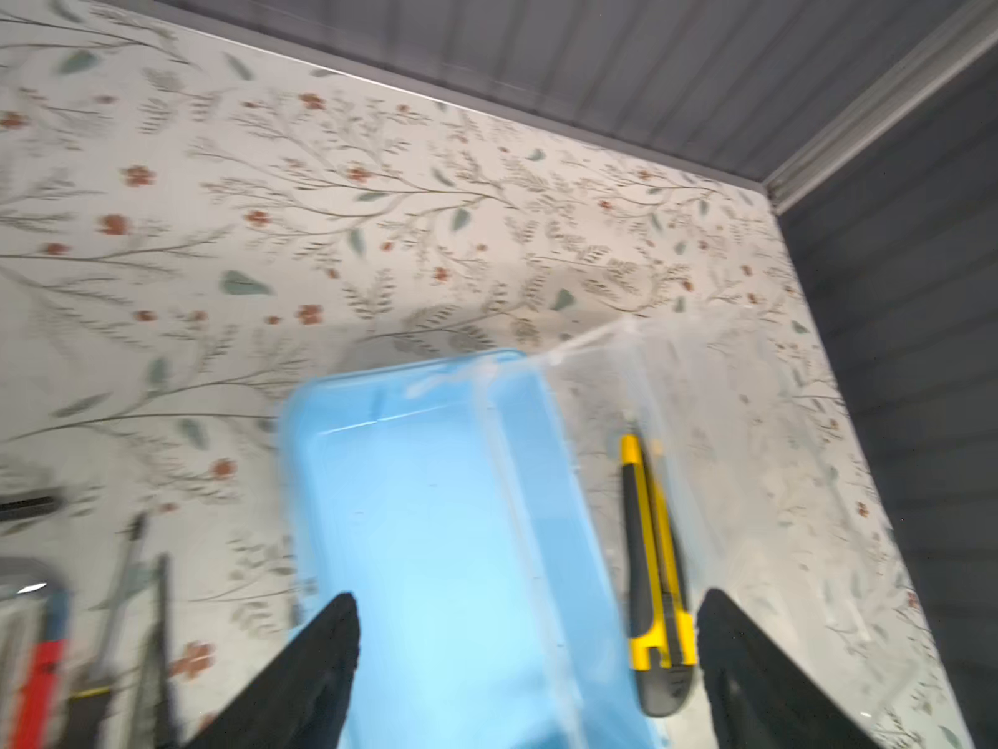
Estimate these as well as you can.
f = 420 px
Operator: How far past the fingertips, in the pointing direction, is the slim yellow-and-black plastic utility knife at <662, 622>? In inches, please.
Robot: approximately 3.5 in
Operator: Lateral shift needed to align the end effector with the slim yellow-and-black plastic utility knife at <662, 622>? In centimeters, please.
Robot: right by 7.6 cm
